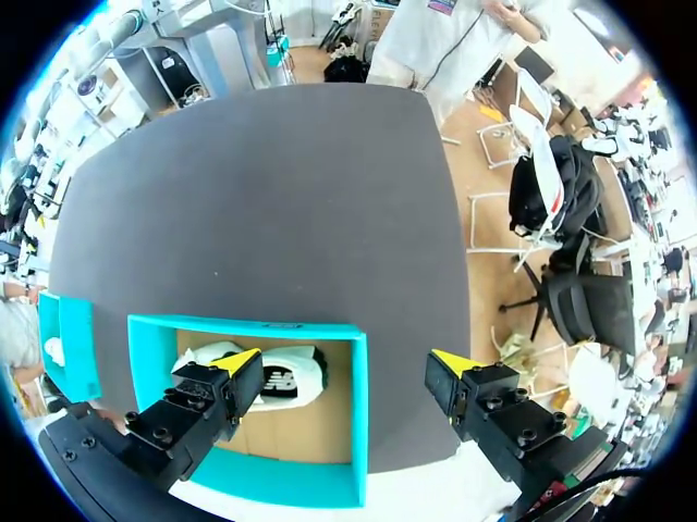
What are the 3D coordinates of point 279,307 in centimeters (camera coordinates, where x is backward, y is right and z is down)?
(-39.2, -11.9, 7.2)

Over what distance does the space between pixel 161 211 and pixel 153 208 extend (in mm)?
43

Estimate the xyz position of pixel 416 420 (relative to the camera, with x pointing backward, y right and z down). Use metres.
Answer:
(-0.361, 0.136, 0.300)

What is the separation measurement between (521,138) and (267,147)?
7.380ft

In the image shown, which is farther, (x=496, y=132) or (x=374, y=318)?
(x=496, y=132)

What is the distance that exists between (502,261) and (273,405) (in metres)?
1.48

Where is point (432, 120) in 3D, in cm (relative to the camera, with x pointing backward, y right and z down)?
(-49.8, 23.2, -39.4)

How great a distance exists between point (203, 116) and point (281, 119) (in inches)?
10.71

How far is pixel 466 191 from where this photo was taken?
4.370 ft

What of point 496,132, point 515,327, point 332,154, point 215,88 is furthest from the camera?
point 496,132

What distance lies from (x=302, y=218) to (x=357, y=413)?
34.8 centimetres

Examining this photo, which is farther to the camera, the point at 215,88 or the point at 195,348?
the point at 215,88

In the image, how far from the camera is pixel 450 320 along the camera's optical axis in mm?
402

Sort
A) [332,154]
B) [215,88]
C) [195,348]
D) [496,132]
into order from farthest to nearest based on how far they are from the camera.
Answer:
[496,132]
[215,88]
[332,154]
[195,348]

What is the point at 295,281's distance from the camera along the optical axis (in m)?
0.40

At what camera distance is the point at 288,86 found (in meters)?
0.50

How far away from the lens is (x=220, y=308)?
384 millimetres

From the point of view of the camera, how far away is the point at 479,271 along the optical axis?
121.5 cm

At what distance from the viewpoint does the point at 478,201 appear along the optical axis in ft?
4.32

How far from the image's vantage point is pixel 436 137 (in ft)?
1.59

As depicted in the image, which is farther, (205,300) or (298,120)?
(298,120)

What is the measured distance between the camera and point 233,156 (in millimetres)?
448

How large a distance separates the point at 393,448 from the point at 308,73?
7.910 ft
